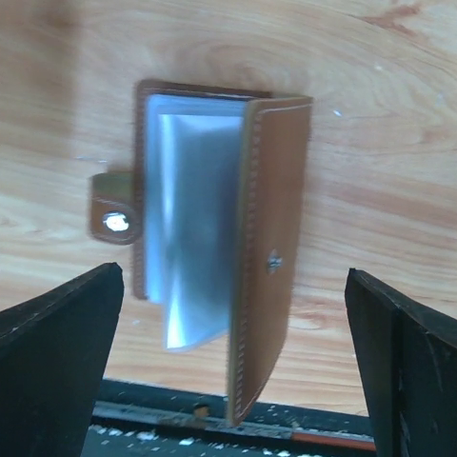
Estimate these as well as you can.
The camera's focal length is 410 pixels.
- Horizontal alignment with the card holder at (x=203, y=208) requires moving which way, left or right?
- Left, as far as I can tell.
- how far forward must the claw go to be level with the card holder
[cm]
- It's 3 centimetres.
